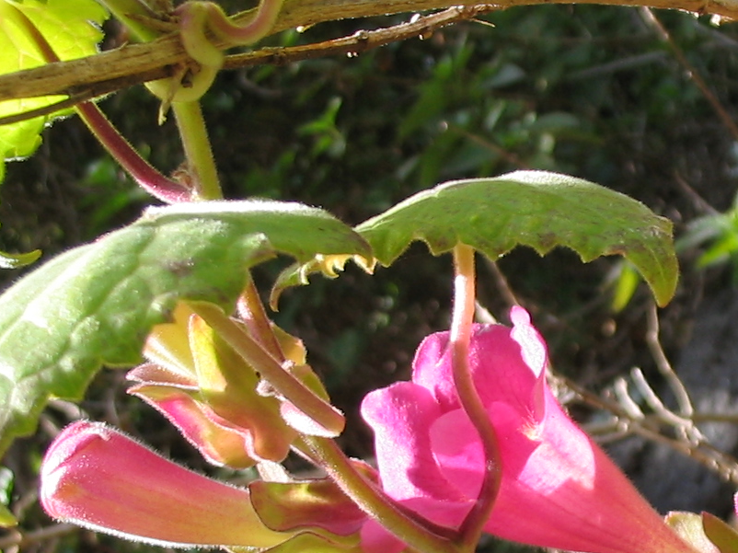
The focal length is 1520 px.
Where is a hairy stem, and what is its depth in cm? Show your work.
Position in the image: (471, 392)
Edges: (459, 245), (477, 545)
Span in pixels = √((477 − 459)² + (545 − 245)²) = 301 px
Physical span ≈ 4.1 cm
Depth = focal length × physical span / span in pixels = 1520 × 4.1 / 301 = 20.7 cm
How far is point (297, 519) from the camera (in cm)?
21.1
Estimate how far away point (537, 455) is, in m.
0.23
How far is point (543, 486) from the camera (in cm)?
23.2
